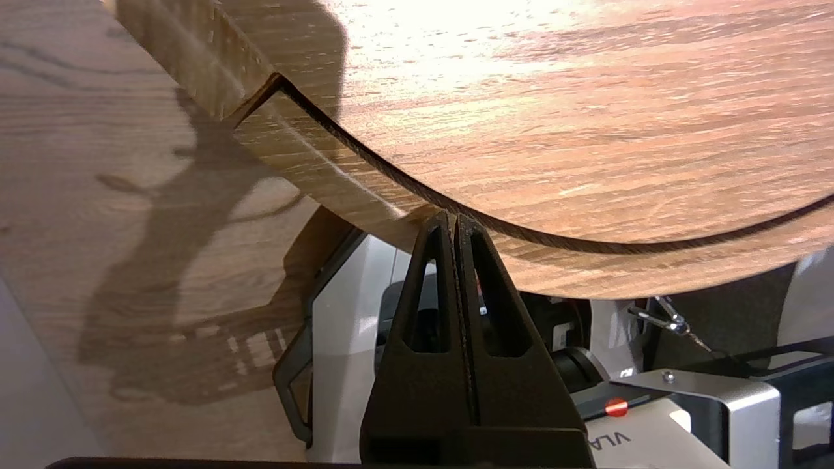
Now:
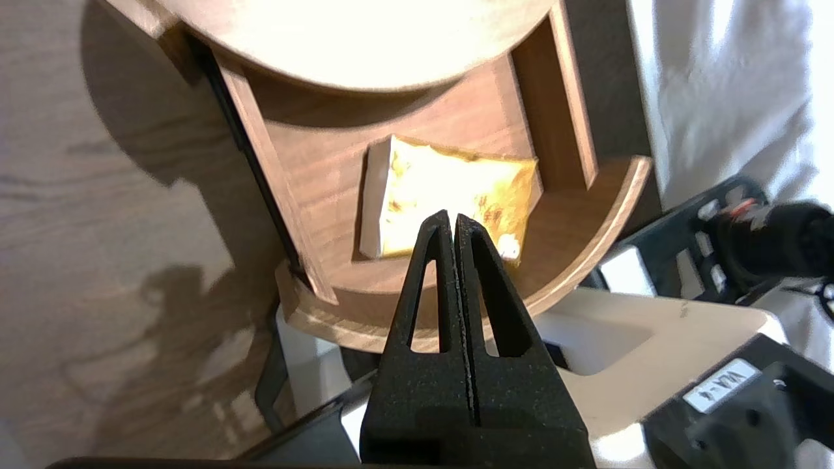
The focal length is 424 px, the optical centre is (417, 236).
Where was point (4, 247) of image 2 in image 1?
[20, 123]
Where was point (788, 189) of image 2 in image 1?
out of view
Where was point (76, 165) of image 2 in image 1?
[108, 42]
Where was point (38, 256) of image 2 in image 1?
[58, 141]
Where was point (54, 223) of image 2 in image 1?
[77, 108]
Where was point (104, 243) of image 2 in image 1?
[131, 143]
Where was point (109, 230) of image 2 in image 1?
[139, 130]
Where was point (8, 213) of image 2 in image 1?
[26, 83]
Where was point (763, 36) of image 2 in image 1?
out of view
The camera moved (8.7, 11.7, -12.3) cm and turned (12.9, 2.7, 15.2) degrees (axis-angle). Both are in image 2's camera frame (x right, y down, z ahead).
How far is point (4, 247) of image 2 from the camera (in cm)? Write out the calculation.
Match in image 1: (20, 123)
Lens distortion: small
With the camera's turn undone = (20, 123) rotated by (-12.9, -2.7, -15.2) degrees = (-20, 331)
Parallax in y = 331 - 247 = 84 px
Pixels from centre = 331 - 236 = 95 px
Depth = (focal length · move down - pixels from centre · move ahead) / parallax = (424 · 11.7 - 95 · (-12.3)) / 84 = (4960.8 - (-1168.5)) / 84 = 6129.3 / 84 = 73.0 cm
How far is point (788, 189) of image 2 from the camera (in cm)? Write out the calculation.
Match in image 1: out of view, so can't triangulate
Estimated depth ≈ 53.4 cm
